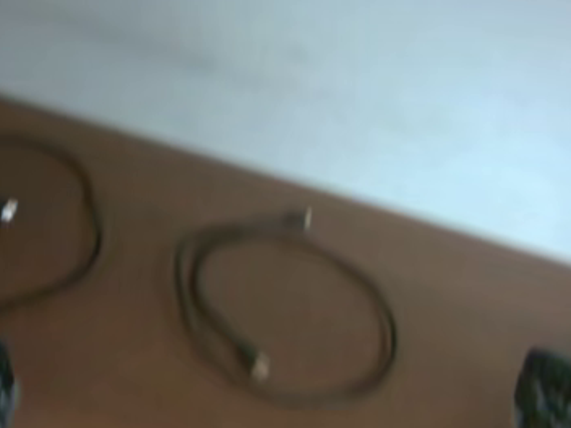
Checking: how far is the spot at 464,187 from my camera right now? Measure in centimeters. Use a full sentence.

Measured from the camera, the spot at 464,187 is 71.1 centimeters away.

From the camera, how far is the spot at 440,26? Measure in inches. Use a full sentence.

In this image, the depth of the spot at 440,26 is roughly 24.0 inches.

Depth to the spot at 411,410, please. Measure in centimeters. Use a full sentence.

The spot at 411,410 has a depth from the camera of 46.0 centimeters.

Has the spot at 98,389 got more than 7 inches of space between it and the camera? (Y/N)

Y

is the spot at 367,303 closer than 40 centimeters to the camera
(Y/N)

N

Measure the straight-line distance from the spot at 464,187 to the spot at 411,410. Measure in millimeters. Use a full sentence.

The actual distance between the spot at 464,187 and the spot at 411,410 is close to 350 millimeters.

